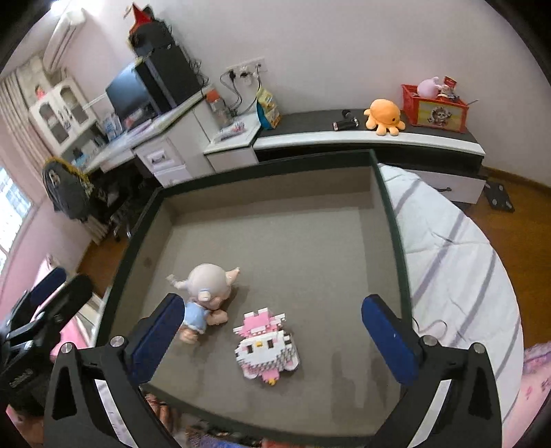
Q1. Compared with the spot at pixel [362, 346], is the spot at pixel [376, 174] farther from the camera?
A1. Yep

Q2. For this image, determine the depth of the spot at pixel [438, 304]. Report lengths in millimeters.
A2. ~130 millimeters

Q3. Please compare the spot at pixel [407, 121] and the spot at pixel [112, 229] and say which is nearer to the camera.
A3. The spot at pixel [407, 121]

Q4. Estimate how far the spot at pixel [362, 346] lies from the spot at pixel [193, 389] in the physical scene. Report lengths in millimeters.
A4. ~155 millimeters

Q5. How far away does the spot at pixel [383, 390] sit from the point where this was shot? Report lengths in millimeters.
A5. ~109 millimeters

